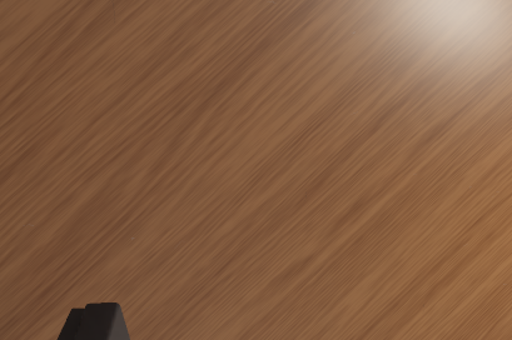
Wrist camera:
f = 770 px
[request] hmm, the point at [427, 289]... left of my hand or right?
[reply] right
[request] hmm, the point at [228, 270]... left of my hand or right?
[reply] left
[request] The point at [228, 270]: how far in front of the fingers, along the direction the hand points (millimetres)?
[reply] 220 millimetres
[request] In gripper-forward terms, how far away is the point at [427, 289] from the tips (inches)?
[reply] 10.9 inches
